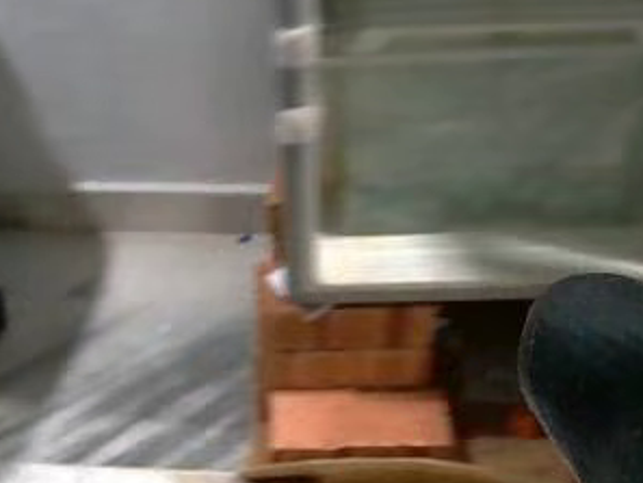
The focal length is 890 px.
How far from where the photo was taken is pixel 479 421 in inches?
43.37

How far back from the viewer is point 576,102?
930mm

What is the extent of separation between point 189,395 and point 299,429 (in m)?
0.192

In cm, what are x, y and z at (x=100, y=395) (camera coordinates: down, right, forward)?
(20.2, -29.0, 113.3)

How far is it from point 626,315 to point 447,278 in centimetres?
87.0

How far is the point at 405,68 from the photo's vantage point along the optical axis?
89.8 centimetres

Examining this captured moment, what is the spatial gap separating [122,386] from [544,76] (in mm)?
643

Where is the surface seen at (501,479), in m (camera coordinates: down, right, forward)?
(0.256, 0.190, 0.972)

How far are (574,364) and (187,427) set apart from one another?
41.06 inches

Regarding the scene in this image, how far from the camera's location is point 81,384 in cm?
115.0

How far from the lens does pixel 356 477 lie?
3.227ft

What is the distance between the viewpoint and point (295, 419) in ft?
3.363

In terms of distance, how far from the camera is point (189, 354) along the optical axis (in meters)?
1.200

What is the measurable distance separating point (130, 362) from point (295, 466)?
12.51 inches

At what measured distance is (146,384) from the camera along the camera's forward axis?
115.3 centimetres

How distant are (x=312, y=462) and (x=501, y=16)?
20.07 inches

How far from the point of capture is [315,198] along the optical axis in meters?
0.888

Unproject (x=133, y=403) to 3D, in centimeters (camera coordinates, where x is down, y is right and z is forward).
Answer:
(21.0, -24.4, 112.4)
